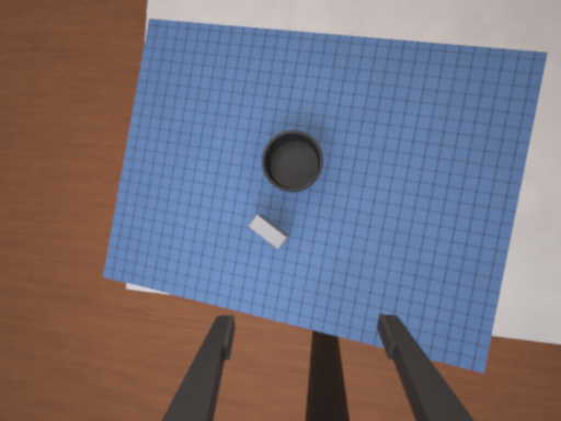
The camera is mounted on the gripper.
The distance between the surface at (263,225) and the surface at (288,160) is 4.0 inches.
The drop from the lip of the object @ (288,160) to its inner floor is 1.1 inches.
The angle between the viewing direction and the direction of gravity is 9 deg.
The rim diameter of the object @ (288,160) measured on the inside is 2.9 inches.
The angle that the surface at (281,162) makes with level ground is 0 deg.
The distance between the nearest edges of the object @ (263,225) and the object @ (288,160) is 1.7 inches.
